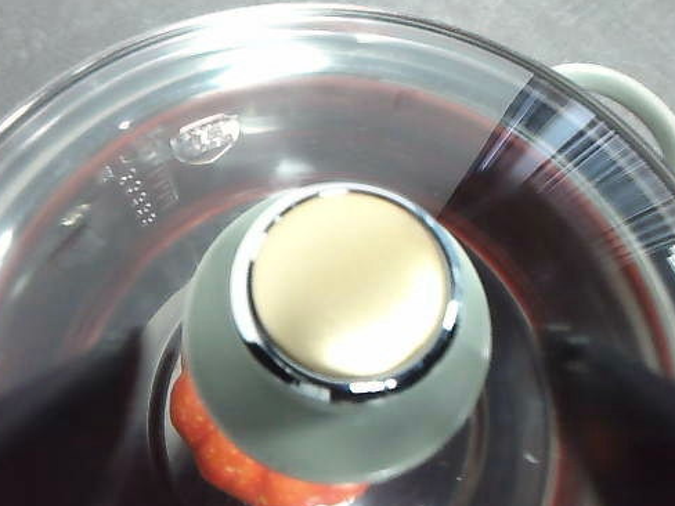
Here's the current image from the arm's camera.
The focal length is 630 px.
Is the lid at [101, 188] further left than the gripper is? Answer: Yes.
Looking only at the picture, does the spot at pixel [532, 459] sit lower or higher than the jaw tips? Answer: Lower.
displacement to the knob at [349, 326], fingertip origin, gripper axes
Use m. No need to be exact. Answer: Right 0.00 metres, up 0.01 metres and back 0.01 metres.
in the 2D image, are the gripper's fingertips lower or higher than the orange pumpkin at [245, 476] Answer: Higher.
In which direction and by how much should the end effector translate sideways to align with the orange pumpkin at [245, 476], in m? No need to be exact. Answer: Left 0.01 metres.
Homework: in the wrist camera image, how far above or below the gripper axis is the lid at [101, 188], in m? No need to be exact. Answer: Up 0.01 metres.
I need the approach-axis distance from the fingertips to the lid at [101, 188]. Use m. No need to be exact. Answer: 0.08 metres.
